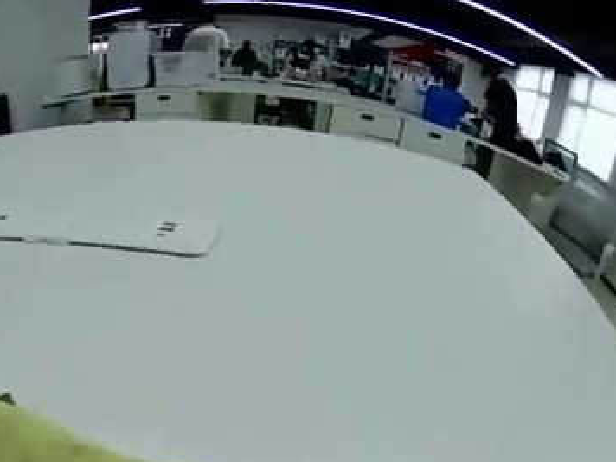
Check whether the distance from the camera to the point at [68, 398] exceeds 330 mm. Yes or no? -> no
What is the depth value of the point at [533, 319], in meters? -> 0.267 m
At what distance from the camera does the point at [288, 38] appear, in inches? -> 195.8 in
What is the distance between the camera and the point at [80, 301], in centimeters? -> 19.6 cm
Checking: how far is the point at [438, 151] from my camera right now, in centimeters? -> 207.6 cm
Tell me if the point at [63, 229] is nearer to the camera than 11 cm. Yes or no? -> no
